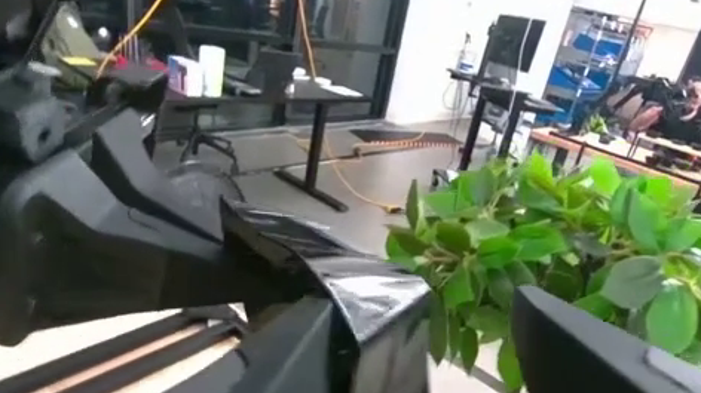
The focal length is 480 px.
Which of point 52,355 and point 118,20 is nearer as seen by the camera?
point 52,355

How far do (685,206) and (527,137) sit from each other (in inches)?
123.34

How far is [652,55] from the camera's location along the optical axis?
3.832 m

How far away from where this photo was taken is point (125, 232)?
151mm

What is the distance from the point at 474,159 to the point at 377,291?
4181 mm

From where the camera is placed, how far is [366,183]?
3.942 m

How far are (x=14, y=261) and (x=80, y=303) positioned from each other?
3.0 cm

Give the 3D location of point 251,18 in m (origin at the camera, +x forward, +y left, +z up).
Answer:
(4.019, 0.782, 1.430)

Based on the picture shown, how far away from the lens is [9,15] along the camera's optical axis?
0.490 ft

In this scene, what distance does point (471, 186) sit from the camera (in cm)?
33.5

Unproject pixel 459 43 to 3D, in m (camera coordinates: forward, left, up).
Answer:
(5.007, -1.144, 1.585)

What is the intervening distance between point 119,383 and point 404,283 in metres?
0.613

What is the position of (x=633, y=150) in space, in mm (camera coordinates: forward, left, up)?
(2693, -1652, 271)

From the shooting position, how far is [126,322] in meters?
0.706

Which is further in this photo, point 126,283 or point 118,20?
point 118,20

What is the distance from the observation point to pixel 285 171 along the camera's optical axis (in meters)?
3.856

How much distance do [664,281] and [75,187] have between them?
0.278 metres

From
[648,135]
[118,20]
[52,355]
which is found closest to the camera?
[52,355]

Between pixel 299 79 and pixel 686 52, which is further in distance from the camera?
pixel 686 52

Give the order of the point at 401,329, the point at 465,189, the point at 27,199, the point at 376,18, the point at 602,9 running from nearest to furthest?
the point at 401,329 < the point at 27,199 < the point at 465,189 < the point at 602,9 < the point at 376,18

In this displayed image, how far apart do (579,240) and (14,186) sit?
26.5cm

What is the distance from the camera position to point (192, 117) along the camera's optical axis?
145.44 inches

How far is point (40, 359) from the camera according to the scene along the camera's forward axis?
61.8cm
